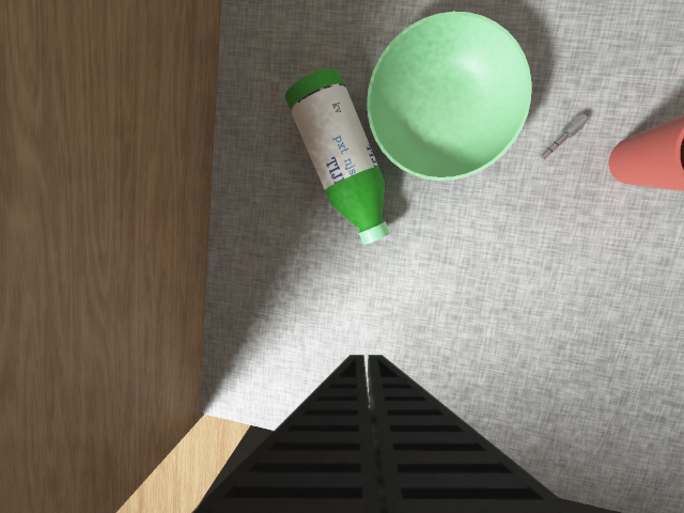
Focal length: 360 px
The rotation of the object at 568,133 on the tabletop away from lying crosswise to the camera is 48°.
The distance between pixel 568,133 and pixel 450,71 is 127 mm.
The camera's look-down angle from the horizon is 76°.
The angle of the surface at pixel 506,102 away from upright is 40°.
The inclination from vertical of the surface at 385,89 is 37°.
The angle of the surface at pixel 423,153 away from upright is 52°.
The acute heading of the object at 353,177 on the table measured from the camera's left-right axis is 66°.
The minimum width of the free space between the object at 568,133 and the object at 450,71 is 46 mm.
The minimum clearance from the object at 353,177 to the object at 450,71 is 9 mm.
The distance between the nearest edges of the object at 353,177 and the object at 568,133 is 154 mm.
